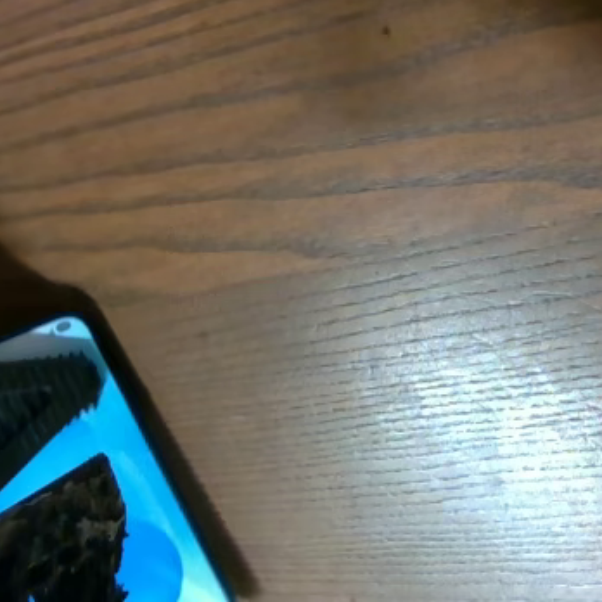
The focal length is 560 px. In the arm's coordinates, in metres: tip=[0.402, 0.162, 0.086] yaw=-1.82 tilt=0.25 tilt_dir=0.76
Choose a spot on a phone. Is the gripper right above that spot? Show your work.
Phone: pixel (166, 569)
Spot straight below the gripper: (446, 312)
Gap right in the image ≈ -0.112 m
Gap up in the image ≈ -0.122 m
Image right, in the arm's axes = (cos(yaw), sin(yaw)) = (cos(-1.82), sin(-1.82)) = (-0.247, -0.969)
Image up, in the arm's axes = (-sin(yaw), cos(yaw)) = (0.969, -0.247)
Move = gap right × image right + gap up × image up = -0.112 × (-0.247, -0.969) + (-0.122) × (0.969, -0.247) = (-0.091, 0.139) m
Goal = tip + move = (0.402, 0.162) + (-0.091, 0.139) = (0.311, 0.301) m
Length of the move = √((-0.091)² + 0.139²) = 0.166 m
Lined up (within 0.02 m)? 0.166 ≥ 0.02, so no
